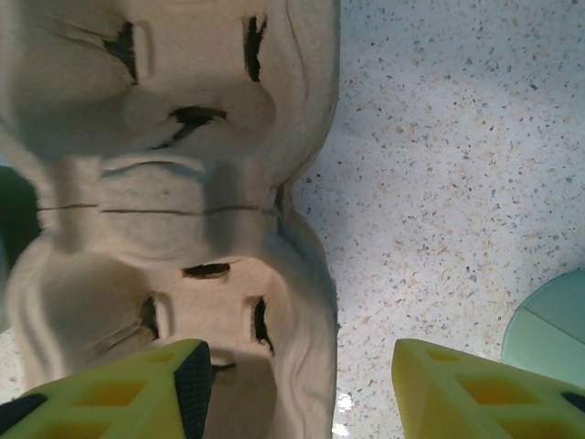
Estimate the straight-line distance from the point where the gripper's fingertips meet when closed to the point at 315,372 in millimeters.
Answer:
20

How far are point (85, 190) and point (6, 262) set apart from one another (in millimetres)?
48

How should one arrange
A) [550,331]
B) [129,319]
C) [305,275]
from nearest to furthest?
[305,275] → [129,319] → [550,331]

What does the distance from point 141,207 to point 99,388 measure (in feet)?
0.160

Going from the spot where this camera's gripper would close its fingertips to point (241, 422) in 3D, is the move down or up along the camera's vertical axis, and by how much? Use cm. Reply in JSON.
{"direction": "down", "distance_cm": 4.6}

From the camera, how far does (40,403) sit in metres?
0.060

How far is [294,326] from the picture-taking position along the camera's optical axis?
0.108 m

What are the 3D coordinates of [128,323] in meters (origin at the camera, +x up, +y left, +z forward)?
(-0.040, 0.066, 0.141)

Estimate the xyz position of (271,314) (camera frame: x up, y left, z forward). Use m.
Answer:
(-0.033, 0.008, 0.131)

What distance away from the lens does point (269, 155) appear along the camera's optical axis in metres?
0.100

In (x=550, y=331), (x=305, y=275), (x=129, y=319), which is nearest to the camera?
(x=305, y=275)

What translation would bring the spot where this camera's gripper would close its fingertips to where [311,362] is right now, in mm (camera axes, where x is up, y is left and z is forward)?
(-8, -4, 16)

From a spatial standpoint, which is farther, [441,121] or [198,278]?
[441,121]

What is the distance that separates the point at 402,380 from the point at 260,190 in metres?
0.061

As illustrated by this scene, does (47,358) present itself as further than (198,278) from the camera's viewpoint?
No

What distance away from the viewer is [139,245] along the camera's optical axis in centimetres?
10.5

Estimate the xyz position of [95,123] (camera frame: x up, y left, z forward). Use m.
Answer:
(0.034, 0.068, 0.122)

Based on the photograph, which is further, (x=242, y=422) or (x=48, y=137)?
(x=242, y=422)

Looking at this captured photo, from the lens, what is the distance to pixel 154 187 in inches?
3.91

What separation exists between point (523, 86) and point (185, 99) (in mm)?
191

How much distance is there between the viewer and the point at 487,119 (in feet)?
0.685

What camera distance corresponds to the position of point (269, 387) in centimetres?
15.8

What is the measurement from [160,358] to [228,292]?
0.070 meters

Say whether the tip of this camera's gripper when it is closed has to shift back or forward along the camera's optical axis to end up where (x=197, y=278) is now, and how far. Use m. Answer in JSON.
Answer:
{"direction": "forward", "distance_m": 0.052}

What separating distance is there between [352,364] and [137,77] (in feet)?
0.654

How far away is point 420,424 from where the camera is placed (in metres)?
0.073

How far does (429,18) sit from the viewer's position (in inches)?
7.96
